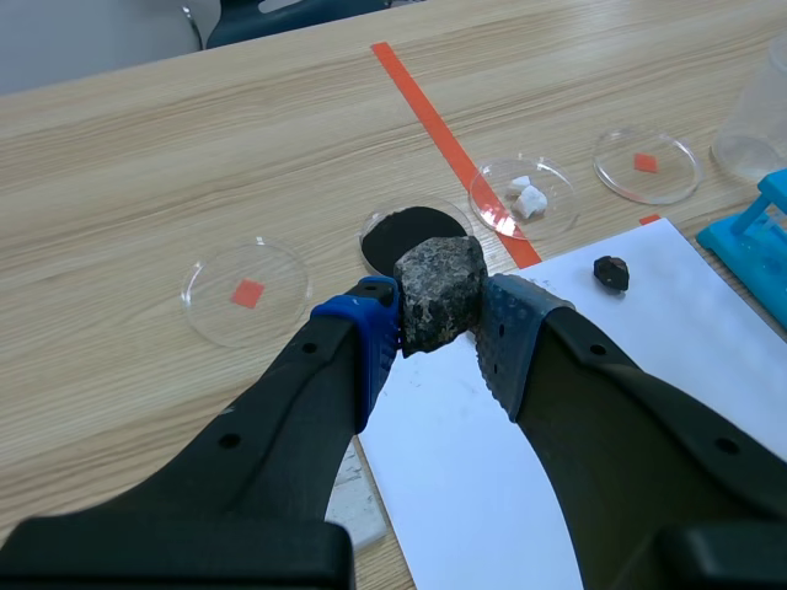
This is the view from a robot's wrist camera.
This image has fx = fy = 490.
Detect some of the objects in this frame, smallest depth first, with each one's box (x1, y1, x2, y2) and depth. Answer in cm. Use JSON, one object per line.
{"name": "white paper sheet", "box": [362, 220, 787, 590], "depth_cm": 28.1}
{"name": "small black rock", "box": [594, 256, 630, 291], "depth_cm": 35.1}
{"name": "clear petri dish", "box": [181, 237, 311, 347], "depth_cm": 35.8}
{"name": "black powder", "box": [362, 206, 466, 277], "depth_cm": 38.6}
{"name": "clear petri dish", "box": [359, 195, 473, 275], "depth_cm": 38.9}
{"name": "white rock", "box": [513, 186, 547, 219], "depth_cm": 39.1}
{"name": "white rock", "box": [508, 176, 531, 193], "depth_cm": 40.1}
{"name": "clear plastic cup", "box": [712, 33, 787, 182], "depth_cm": 40.3}
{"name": "clear petri dish", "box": [469, 155, 579, 241], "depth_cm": 40.8}
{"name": "clear petri dish", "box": [593, 128, 702, 204], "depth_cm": 43.0}

